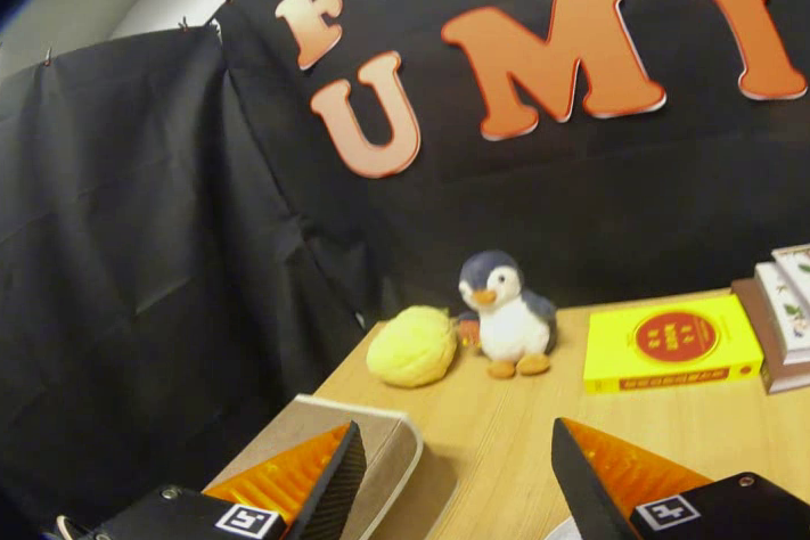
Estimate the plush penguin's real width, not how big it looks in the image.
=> 4.9 inches
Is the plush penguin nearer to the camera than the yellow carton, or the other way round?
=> The yellow carton
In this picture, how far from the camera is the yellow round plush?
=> 24.8 inches
